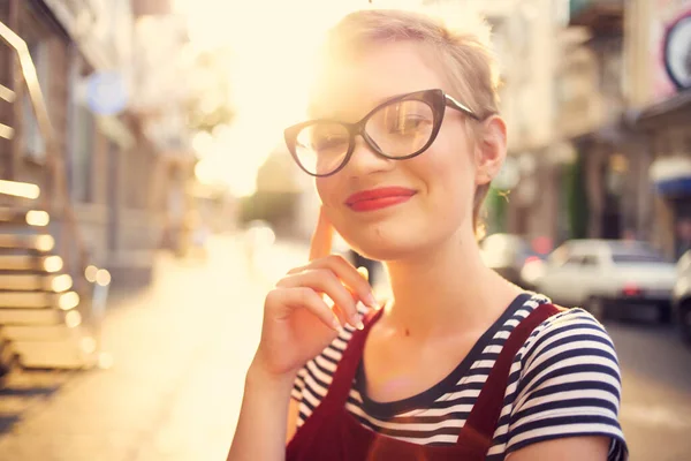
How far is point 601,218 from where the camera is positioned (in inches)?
1069

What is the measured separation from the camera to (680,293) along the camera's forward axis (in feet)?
30.5

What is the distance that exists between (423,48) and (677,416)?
17.6ft

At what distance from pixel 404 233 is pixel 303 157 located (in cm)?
37

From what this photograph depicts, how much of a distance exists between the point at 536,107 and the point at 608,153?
26.4 ft

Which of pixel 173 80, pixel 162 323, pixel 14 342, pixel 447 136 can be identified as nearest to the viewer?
pixel 447 136

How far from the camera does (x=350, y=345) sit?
1812 millimetres

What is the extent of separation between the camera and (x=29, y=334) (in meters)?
5.99

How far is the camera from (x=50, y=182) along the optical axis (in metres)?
9.66

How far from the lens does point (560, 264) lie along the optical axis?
14.2 m

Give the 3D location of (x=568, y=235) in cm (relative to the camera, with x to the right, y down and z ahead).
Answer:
(993, 23, 2959)

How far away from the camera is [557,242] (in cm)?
3136

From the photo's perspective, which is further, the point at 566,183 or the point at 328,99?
the point at 566,183

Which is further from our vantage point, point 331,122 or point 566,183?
point 566,183

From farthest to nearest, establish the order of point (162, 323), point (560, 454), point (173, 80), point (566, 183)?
point (566, 183) > point (173, 80) > point (162, 323) > point (560, 454)

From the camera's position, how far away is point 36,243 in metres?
5.14

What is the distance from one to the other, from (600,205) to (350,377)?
1089 inches

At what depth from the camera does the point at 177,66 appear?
87.3 feet

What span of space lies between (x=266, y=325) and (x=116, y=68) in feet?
53.1

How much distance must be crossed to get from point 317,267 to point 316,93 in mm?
427

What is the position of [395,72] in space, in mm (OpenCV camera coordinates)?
(115, -363, 1523)

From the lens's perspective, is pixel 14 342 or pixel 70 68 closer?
pixel 14 342

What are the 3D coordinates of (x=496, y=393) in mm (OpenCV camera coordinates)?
(315, 339, 1383)
